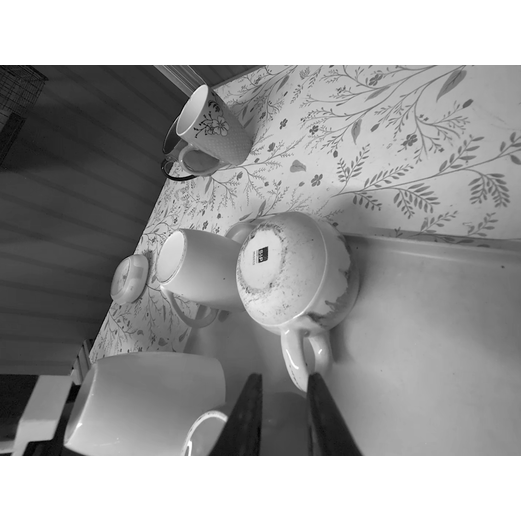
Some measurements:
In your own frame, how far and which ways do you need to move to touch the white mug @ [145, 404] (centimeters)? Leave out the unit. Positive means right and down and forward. [-11.5, 11.5, 6.7]
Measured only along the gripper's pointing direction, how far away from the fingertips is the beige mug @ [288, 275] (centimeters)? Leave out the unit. 8.2
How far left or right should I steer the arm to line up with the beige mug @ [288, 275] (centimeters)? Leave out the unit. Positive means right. 0.5
